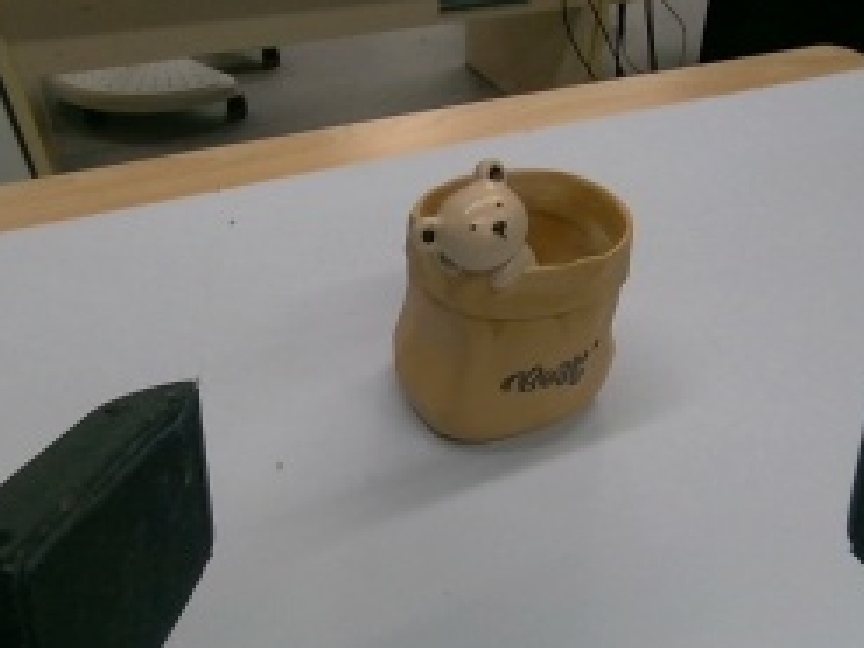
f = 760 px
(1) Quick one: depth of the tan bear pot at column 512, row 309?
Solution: 0.246 m
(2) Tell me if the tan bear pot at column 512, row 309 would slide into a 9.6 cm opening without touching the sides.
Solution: yes
